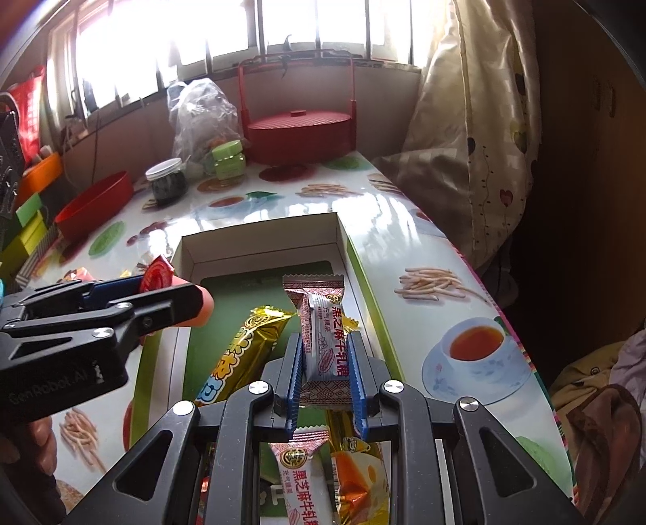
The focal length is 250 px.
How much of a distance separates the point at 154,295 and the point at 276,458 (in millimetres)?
99

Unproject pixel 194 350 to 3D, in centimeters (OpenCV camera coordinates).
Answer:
(-9.4, 5.5, 15.9)

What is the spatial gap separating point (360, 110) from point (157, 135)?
552 mm

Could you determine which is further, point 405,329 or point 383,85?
point 383,85

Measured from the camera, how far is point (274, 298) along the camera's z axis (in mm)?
192

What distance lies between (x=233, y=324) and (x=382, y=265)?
133 mm

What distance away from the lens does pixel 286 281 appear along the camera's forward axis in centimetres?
13.5

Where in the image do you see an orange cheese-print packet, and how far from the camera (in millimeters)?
[355,480], 81 millimeters

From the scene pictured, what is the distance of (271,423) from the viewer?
6.6 centimetres

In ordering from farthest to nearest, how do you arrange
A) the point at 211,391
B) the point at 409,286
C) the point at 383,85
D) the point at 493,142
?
the point at 383,85 → the point at 493,142 → the point at 409,286 → the point at 211,391

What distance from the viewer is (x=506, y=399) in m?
0.12

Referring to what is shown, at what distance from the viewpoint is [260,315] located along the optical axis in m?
0.16

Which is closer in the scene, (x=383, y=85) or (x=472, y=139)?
(x=472, y=139)

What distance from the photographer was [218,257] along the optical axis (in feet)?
0.73

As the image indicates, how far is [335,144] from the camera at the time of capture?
16.37 inches

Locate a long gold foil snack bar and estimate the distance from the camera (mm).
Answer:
(246, 347), 137 mm

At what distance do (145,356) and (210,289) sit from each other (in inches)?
3.55

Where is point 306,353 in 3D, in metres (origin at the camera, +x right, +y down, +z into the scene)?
(-0.007, 0.035, 0.108)

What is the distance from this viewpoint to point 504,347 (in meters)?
0.14
